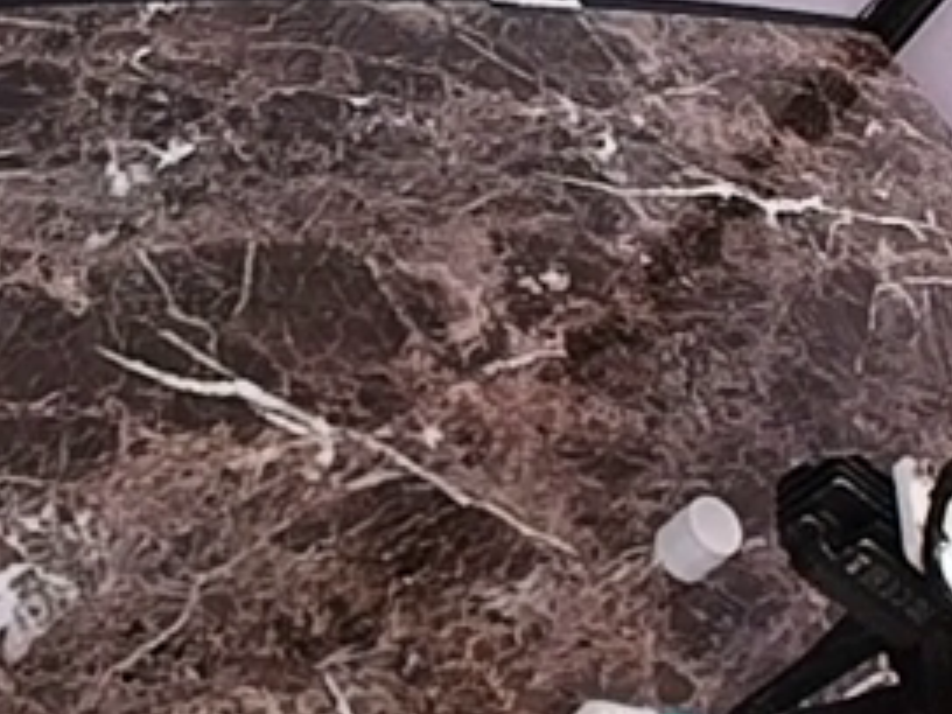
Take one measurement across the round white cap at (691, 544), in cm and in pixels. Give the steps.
Actual span ≈ 3.1 cm
Edge pixels: (663, 569), (730, 513)
Span in the image = √((730 - 663)² + (569 - 513)²) = 87 px
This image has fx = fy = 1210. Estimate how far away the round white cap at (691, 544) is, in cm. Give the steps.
Distance = focal length · actual span / span in the image = 1210 · 3.1 / 87 = 43.1 cm
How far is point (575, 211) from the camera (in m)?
0.505
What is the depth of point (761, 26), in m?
0.687
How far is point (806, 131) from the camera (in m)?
0.636
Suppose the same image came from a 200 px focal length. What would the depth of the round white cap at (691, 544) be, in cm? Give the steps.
Distance = focal length · actual span / span in the image = 200 · 3.1 / 87 = 7.1 cm
